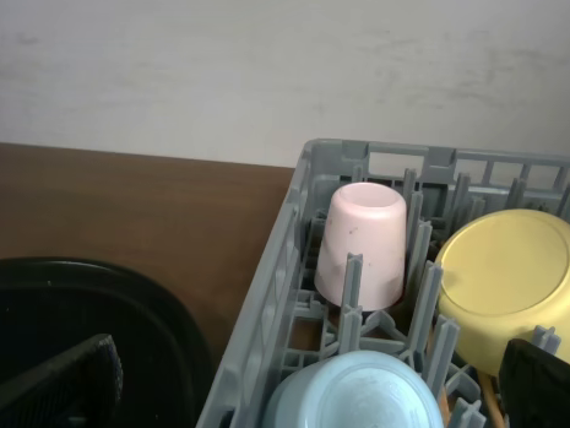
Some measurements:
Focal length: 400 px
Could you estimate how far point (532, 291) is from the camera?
Approx. 237 mm.
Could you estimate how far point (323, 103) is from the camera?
Approx. 578 mm.
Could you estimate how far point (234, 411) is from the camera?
Approx. 183 mm.
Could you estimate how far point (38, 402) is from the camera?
Approx. 70 mm.
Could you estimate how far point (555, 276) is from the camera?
Approx. 236 mm.
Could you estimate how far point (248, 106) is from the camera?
Approx. 603 mm.
